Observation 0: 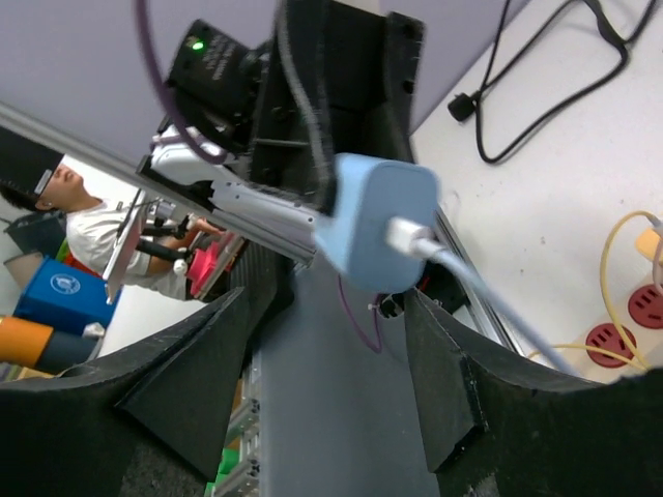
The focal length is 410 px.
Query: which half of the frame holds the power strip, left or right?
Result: right
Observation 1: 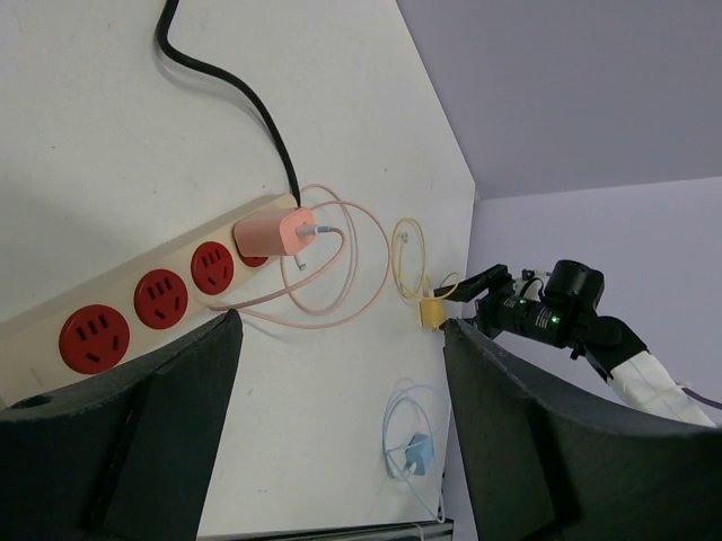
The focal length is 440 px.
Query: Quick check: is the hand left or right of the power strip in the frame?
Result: right
